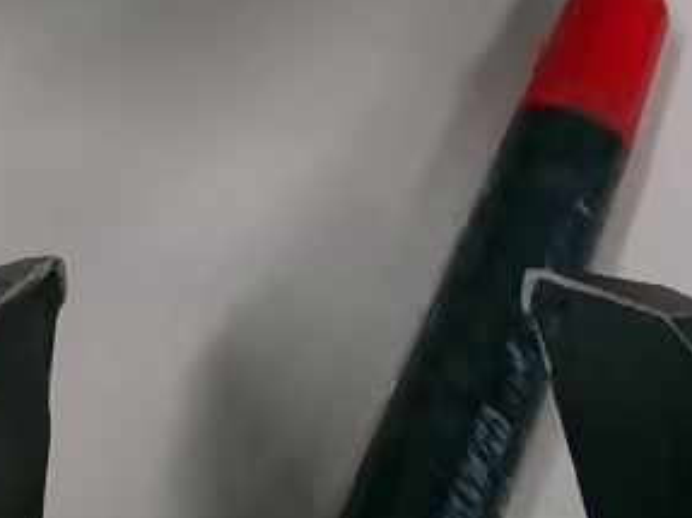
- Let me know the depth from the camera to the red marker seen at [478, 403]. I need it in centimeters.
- The camera is 12.9 centimeters from the red marker seen at [478, 403].
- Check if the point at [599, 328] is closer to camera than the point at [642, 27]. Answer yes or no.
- Yes.
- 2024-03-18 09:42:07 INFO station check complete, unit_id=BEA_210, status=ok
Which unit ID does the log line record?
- The unit ID recorded is BEA_210.
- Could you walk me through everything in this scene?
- A dark marker-like object with a bright red end lies diagonally across a plain, pale grey surface. Two dark gripper fingers with worn, lighter edges reach in from the left and right, and the right one overlaps the object. Soft shadows fall across the surface.
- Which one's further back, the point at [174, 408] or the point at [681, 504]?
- The point at [174, 408] lies farther out.
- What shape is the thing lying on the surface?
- It is a long, straight cylinder.
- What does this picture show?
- It shows a close-up of a dark, red-ended marker-like object on a pale surface, with a gripper's dark fingers at the sides.
